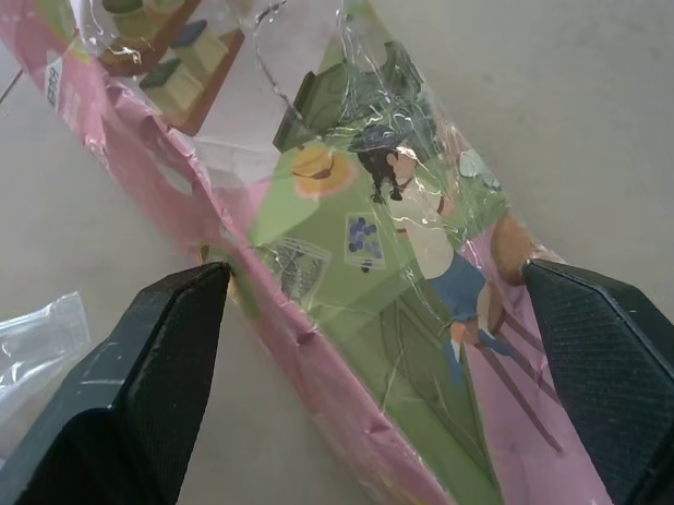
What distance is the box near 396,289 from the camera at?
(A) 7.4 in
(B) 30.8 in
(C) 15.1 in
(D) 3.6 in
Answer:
D
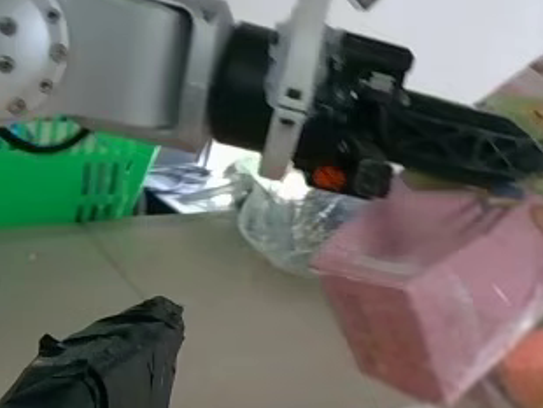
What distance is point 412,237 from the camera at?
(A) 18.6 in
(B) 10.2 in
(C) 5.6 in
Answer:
B
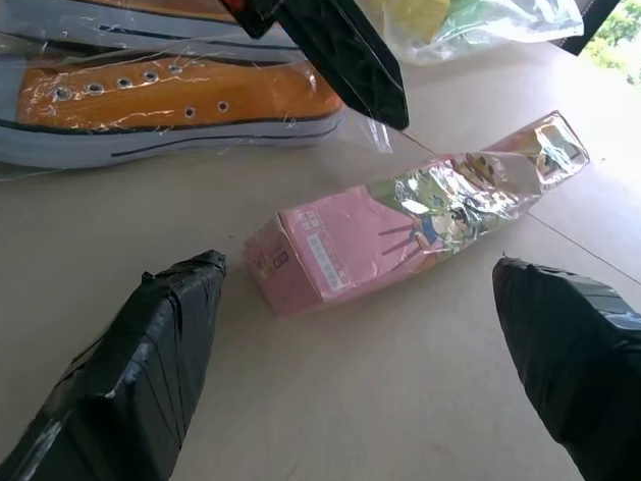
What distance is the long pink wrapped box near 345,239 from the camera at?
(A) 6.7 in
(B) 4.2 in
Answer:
A
